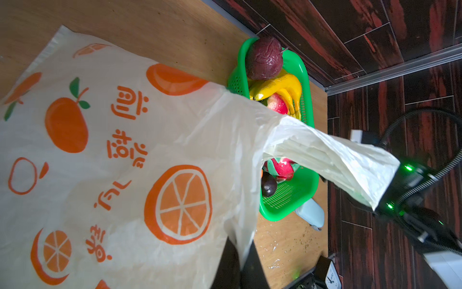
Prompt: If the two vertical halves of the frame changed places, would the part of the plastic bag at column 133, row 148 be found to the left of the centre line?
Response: no

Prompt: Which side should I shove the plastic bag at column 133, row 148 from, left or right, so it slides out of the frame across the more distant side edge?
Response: left

